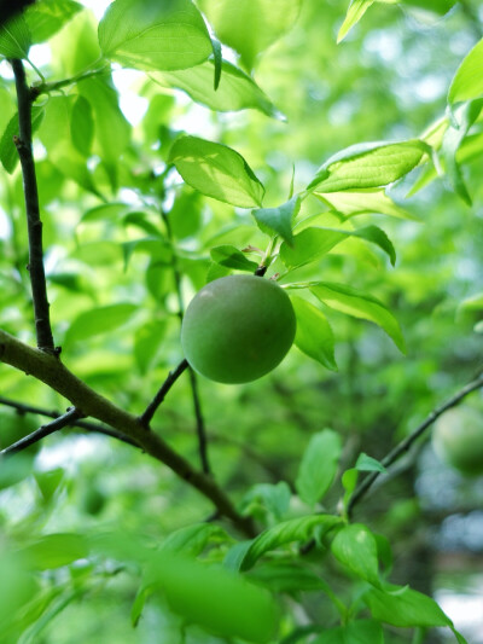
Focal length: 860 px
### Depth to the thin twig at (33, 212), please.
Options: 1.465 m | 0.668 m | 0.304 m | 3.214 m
0.304 m

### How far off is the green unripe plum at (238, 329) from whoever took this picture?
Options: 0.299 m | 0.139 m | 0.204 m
0.299 m

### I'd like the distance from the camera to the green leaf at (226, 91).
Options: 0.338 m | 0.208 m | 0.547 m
0.338 m

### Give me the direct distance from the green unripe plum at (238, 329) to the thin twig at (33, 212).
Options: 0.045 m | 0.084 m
0.084 m

